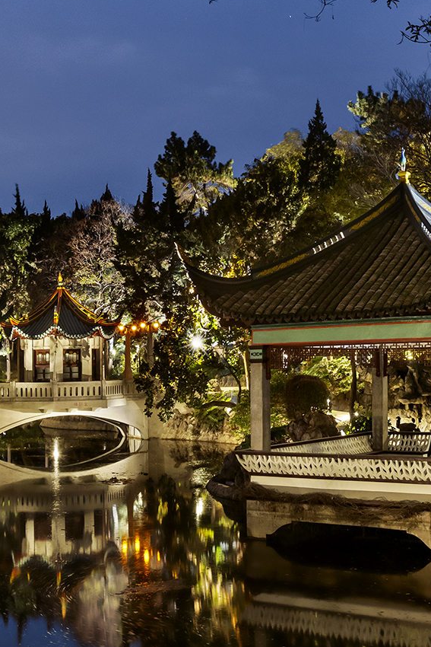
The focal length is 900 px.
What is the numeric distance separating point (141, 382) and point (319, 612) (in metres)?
20.1

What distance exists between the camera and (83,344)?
37772 mm

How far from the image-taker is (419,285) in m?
13.5

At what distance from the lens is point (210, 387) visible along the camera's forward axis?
3225 cm

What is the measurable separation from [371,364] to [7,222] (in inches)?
1224

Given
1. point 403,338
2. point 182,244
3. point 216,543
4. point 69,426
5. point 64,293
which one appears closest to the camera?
point 403,338

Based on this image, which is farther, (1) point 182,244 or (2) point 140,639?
(1) point 182,244

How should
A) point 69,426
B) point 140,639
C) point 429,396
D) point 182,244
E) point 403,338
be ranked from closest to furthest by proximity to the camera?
point 140,639, point 403,338, point 429,396, point 182,244, point 69,426

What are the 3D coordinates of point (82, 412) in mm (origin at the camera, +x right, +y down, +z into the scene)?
(-4375, 2897, 30299)

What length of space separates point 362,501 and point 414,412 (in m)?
7.22

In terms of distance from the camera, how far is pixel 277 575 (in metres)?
13.6

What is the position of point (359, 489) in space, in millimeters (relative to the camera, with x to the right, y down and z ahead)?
(2219, 2523, 14007)

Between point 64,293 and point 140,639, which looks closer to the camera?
point 140,639

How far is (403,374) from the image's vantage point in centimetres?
2123

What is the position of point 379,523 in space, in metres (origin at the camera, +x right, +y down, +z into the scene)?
(2.48, 2.97, 13.71)

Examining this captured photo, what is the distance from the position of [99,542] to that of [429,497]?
6.45 metres

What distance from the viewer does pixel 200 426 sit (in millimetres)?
32203

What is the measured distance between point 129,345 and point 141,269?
3.40 meters

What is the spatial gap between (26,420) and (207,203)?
1019cm

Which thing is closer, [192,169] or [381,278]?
[381,278]

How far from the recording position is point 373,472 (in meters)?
13.8

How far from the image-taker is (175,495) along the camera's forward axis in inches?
875

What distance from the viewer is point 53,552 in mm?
16002
